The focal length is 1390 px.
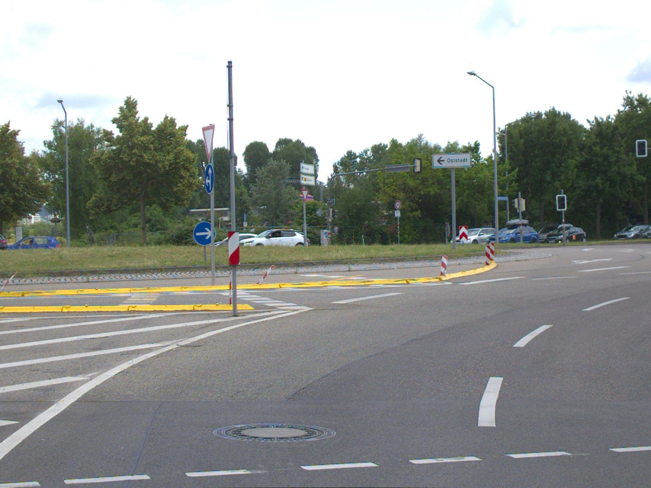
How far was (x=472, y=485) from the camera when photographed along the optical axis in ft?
26.3

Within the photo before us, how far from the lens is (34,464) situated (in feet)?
27.7

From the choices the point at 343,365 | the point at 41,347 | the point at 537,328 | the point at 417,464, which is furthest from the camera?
the point at 537,328

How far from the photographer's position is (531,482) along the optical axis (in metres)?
8.05

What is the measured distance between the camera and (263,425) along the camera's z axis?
10.1 m

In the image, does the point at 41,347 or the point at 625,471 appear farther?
the point at 41,347

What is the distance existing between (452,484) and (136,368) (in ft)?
20.5

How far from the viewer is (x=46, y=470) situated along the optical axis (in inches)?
327

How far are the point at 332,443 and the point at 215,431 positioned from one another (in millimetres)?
946

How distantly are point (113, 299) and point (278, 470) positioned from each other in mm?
16115

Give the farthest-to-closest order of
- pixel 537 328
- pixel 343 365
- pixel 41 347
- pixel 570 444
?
pixel 537 328 → pixel 41 347 → pixel 343 365 → pixel 570 444

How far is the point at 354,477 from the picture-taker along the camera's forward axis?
8127 mm

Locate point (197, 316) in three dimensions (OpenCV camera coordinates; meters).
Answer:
(-1.90, 1.06, 20.62)

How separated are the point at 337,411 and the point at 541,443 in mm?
1940

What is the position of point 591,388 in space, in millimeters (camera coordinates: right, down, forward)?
(2364, 1274, 12397)

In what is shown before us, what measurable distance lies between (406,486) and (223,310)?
13614mm

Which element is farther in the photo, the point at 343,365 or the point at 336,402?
the point at 343,365

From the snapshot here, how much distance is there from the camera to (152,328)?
18.2 metres

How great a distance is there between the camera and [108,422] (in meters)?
10.4

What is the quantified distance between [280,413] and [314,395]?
3.28ft

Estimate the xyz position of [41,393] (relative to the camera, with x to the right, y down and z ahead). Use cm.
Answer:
(-241, 126, 1183)

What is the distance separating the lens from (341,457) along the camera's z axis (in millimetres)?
8871

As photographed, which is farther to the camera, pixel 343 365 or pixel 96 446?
pixel 343 365
